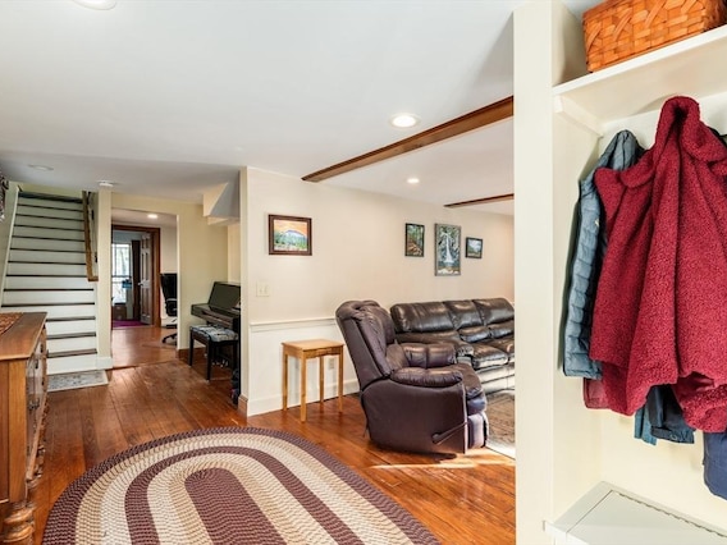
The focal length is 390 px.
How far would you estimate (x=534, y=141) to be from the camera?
1152mm

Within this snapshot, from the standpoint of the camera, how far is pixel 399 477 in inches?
92.1

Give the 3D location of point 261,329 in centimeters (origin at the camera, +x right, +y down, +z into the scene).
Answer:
(-91, 51, 346)

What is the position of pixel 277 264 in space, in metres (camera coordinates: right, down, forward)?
(-0.79, -0.08, 3.56)

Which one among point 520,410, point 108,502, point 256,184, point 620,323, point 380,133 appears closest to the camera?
point 620,323

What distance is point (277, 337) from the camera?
357 cm

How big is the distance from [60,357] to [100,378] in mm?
587

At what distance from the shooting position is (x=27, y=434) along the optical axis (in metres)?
1.42

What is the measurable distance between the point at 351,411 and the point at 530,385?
2.59 metres

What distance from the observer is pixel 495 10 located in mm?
1306

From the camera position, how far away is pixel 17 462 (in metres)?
1.29

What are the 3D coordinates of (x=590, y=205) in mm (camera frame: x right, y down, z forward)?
(655, -194, 1131)

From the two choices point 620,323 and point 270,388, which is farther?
point 270,388

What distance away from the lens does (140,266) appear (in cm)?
962

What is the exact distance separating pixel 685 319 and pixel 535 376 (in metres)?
0.42

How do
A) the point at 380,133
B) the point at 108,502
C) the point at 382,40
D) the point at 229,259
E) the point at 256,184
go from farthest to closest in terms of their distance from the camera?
the point at 229,259, the point at 256,184, the point at 380,133, the point at 108,502, the point at 382,40

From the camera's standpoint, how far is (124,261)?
10.00 metres

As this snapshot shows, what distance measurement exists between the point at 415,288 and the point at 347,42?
3538 millimetres

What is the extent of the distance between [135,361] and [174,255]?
3.99 meters

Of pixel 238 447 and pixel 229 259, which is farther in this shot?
pixel 229 259

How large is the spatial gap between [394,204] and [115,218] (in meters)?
5.27

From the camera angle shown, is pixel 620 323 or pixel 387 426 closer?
pixel 620 323

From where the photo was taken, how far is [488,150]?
9.50 ft
